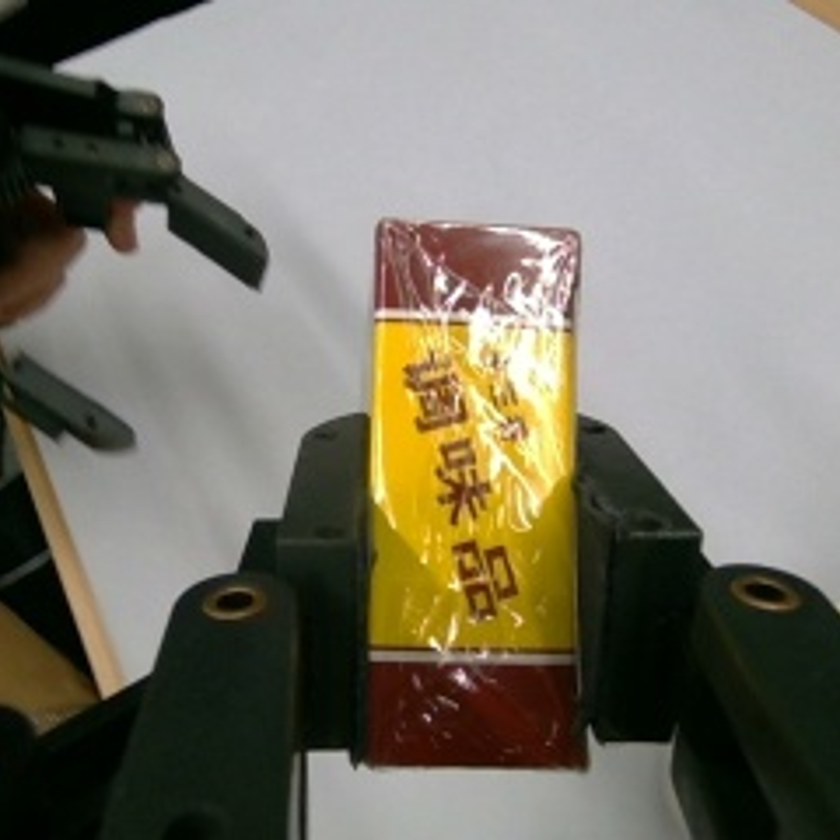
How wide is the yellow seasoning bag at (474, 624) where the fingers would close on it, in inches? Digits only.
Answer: 0.9
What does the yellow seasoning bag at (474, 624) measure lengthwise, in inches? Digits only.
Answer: 2.4
